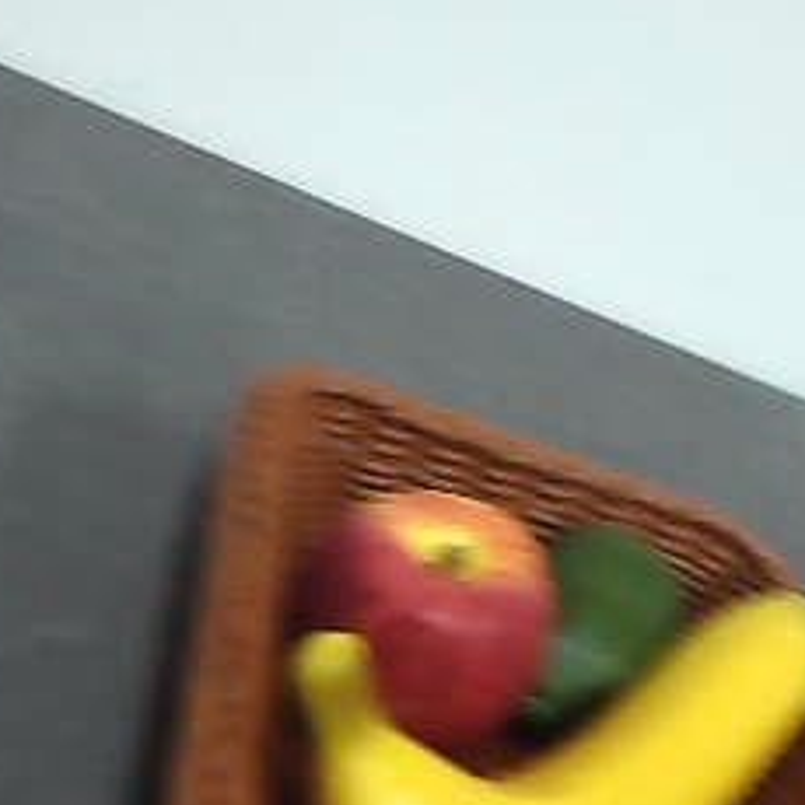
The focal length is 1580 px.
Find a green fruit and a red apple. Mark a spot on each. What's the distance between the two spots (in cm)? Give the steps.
Green fruit: at (617, 596), depth ~ 45.9 cm
Red apple: at (432, 572), depth ~ 40.3 cm
Difference in the image plane ~ 5.3 cm
Depth difference = 45.9 - 40.3 = 5.6 cm
Straight-line distance = sqrt(difference in the image plane**2 + depth difference**2) = sqrt(5.3**2 + 5.6**2) = 7.7 cm
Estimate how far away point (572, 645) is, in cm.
44.8
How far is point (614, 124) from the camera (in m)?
0.74
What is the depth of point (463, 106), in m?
0.73
